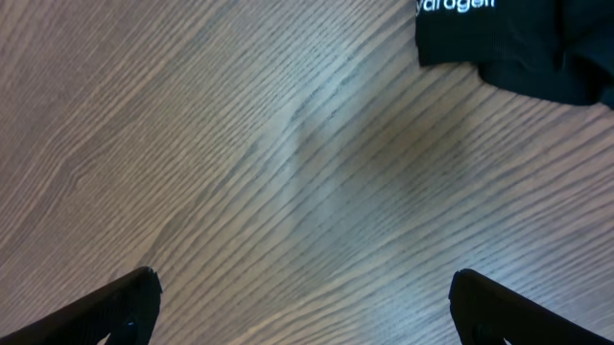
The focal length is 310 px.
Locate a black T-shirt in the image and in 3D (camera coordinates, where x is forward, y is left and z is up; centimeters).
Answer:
(507, 38), at (17.8, -11.7, 7.6)

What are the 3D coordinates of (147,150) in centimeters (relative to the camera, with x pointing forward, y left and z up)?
(25.8, 13.1, 1.7)

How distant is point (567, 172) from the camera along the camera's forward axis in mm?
202

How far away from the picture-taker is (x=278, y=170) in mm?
240

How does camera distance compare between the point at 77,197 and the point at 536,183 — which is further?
the point at 77,197

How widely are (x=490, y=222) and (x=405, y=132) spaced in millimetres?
88

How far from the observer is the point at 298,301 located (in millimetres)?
263

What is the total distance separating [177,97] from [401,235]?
0.20 meters

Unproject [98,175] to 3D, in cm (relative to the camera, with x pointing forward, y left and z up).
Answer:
(27.3, 18.2, -0.4)

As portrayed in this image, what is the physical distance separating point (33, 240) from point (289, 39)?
0.32 meters

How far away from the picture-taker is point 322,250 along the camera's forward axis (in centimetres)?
24.8

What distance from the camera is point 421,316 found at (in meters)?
0.24

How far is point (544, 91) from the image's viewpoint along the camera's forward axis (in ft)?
0.62

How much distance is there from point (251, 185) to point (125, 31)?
15.4 cm

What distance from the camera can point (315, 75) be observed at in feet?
0.72

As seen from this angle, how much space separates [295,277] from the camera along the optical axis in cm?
25.8

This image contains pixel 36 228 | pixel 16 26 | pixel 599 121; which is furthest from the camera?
pixel 36 228

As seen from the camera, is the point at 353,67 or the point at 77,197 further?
the point at 77,197
